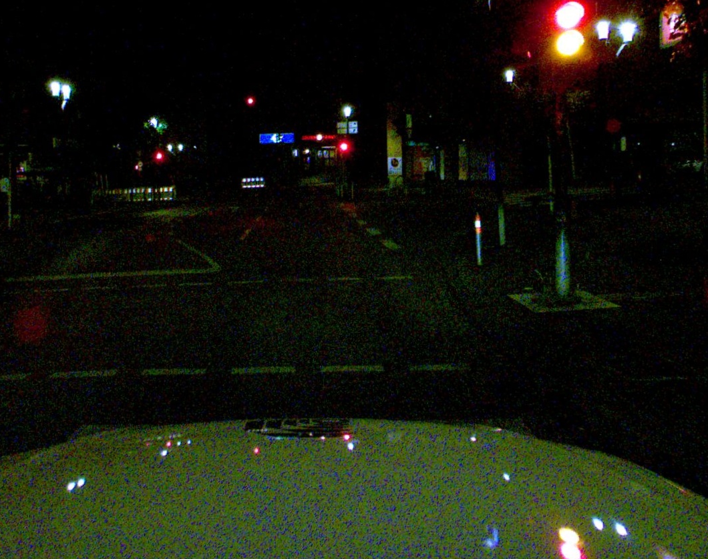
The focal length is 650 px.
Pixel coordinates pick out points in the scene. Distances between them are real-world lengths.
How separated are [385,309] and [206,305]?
208cm

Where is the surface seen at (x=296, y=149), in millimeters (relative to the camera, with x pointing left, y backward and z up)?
(5568, -60298, 12058)

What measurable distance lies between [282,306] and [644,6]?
15.3ft

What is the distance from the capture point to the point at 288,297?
7986mm

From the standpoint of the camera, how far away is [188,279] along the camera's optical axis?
31.4 feet

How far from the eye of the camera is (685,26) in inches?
193

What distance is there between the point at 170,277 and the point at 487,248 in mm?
5561

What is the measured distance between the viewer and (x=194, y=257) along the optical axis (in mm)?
12055

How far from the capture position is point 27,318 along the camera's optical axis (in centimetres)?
717

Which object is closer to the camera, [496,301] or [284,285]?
[496,301]

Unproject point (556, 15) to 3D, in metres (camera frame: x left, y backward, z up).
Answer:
(-2.09, -6.60, 2.69)

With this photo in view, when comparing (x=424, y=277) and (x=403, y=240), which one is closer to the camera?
(x=424, y=277)

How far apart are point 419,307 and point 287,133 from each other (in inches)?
2193

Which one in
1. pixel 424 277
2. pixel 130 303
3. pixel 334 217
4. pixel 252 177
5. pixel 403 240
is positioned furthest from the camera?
pixel 252 177

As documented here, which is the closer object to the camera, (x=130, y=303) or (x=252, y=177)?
(x=130, y=303)

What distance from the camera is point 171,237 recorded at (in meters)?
16.5

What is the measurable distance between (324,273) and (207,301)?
2397 mm

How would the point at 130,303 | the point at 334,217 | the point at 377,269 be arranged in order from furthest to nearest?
the point at 334,217 > the point at 377,269 > the point at 130,303

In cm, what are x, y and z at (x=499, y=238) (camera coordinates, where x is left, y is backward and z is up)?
(-261, -1220, 76)

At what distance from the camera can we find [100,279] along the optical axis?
972cm

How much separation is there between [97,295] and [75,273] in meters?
2.57

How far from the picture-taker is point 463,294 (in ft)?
26.2

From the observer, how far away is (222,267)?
1067cm
